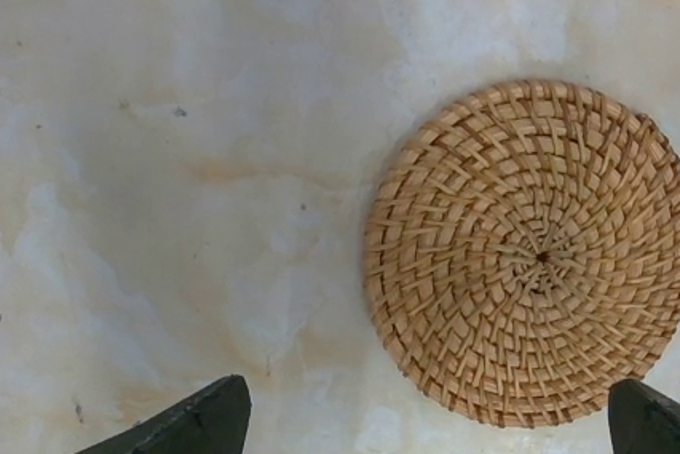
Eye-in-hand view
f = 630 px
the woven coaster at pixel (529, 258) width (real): 4.2 inches
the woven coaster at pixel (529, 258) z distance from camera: 7.5 inches
